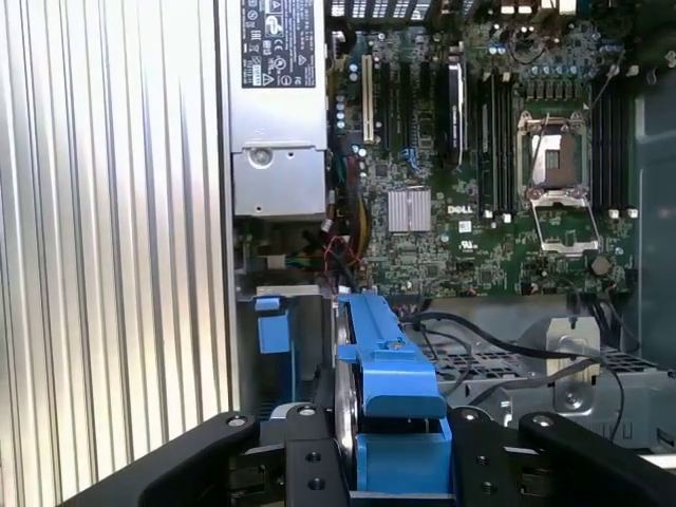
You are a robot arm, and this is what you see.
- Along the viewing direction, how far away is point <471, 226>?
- Maybe 44.9 centimetres.
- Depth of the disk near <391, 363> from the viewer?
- The camera is 10.7 centimetres from the disk near <391, 363>.
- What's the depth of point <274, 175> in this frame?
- Point <274, 175> sits about 29.4 centimetres away.
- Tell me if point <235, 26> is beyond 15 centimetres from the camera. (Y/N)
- Y
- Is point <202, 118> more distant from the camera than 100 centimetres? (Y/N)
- N
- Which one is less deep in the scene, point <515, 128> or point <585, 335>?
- The closer one is point <585, 335>.
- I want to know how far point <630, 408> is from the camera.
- Roughly 37.2 centimetres.
